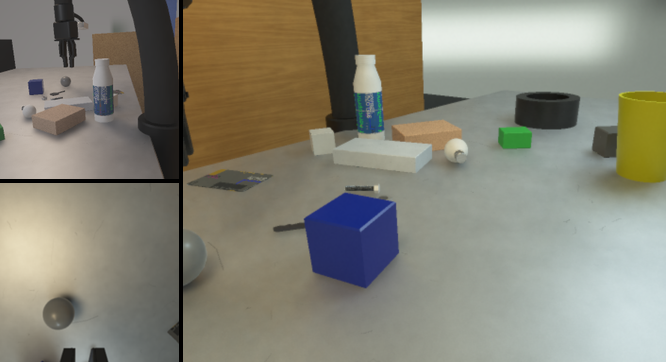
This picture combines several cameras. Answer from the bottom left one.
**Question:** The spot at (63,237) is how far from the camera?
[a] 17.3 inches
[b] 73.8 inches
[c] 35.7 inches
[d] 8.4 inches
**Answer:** [d]

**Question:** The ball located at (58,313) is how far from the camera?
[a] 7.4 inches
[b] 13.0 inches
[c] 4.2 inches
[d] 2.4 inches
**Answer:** [a]

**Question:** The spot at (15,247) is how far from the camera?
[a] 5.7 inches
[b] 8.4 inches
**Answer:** [b]

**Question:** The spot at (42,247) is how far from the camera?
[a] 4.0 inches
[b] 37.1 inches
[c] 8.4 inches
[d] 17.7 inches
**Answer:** [c]

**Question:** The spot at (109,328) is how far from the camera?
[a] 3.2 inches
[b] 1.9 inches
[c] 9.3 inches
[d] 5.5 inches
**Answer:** [c]

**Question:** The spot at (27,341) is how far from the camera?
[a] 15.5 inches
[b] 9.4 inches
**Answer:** [b]

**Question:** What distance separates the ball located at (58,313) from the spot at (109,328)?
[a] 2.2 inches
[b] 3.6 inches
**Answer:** [b]

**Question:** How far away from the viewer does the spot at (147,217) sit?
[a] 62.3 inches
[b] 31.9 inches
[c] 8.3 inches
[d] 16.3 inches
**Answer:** [c]

